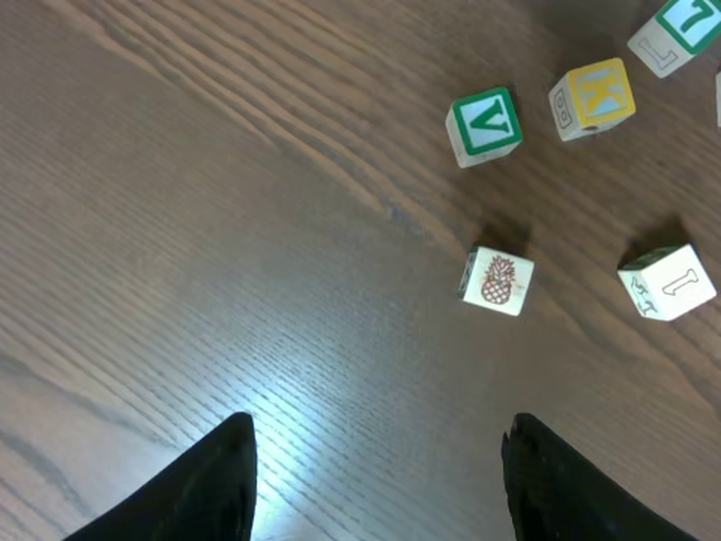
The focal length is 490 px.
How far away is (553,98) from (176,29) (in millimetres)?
224

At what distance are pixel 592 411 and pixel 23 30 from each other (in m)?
0.407

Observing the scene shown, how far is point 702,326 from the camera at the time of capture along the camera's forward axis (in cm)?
27.1

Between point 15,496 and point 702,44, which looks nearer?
point 702,44

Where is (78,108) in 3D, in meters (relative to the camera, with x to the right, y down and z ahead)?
(-0.169, -0.097, 0.296)

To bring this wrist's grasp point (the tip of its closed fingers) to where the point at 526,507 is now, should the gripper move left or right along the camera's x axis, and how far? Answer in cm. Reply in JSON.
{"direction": "right", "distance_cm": 2.7}

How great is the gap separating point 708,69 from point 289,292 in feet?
0.898

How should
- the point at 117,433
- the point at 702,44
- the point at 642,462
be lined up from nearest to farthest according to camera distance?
the point at 702,44 → the point at 642,462 → the point at 117,433

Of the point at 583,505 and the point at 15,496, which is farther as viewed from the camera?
the point at 15,496

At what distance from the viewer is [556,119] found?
27.5 centimetres

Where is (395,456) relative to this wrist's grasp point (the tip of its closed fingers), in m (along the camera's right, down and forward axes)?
(0.019, 0.074, 0.188)

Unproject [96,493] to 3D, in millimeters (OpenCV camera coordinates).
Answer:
(-158, 134, 295)

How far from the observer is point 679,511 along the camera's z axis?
272 millimetres

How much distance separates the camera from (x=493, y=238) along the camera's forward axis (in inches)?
11.00

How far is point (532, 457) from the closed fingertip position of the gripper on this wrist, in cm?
3.1

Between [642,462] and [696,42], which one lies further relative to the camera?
[642,462]

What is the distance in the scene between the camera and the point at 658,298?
24.4cm

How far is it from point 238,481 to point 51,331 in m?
0.267

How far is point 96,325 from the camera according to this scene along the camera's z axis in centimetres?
29.5

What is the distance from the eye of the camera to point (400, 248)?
28.3 cm

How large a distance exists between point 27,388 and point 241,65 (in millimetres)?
233

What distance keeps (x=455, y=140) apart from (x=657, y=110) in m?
0.120

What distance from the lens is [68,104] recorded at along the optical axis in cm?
29.7

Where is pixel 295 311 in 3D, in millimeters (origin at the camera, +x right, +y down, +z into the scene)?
(-38, 24, 287)

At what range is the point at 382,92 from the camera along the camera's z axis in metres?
0.284

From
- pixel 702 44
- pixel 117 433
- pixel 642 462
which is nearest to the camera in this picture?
pixel 702 44

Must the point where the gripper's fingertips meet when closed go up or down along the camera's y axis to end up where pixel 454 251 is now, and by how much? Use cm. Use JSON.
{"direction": "up", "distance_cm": 4.5}
